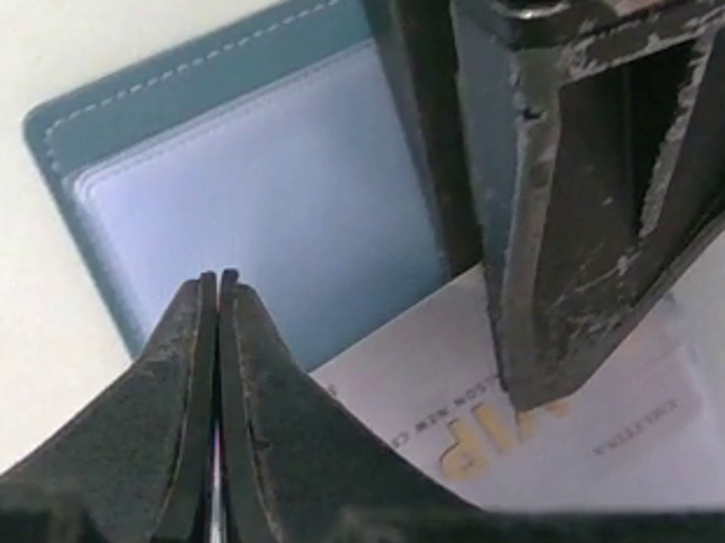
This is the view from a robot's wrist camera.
camera to the card holder at (231, 187) distance pls
(1) 11 centimeters
(2) 18 centimeters
(3) 29 centimeters
(4) 7 centimeters
-> (2) 18 centimeters
How much distance lies between the white credit card at (593, 432) and the card holder at (231, 187), point to point?
(1) 8 centimeters
(2) 5 centimeters
-> (1) 8 centimeters
Tell me the distance from the viewpoint to point (548, 92).
(1) 7 centimeters
(2) 12 centimeters
-> (2) 12 centimeters
Point (320, 250) to point (47, 238), how far?
(1) 5 centimeters
(2) 10 centimeters
-> (1) 5 centimeters
